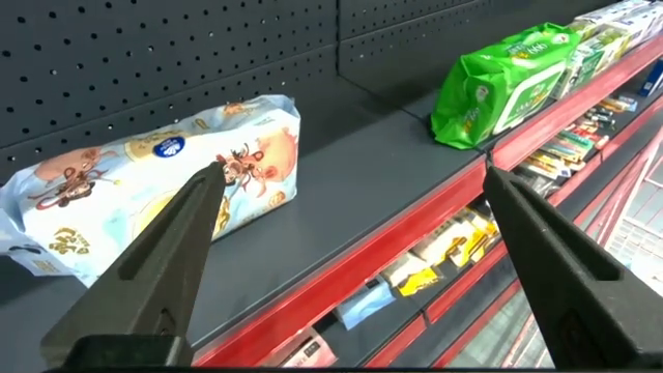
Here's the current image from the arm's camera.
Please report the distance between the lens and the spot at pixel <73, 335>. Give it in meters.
0.067 meters
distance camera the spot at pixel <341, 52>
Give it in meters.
0.590 meters
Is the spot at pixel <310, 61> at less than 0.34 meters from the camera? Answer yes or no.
No
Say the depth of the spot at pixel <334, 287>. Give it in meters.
0.323 meters
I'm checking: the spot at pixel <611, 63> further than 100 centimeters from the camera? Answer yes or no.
No
